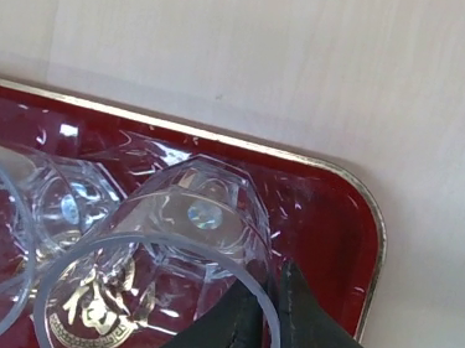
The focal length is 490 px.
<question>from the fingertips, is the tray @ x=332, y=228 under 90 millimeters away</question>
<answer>yes</answer>
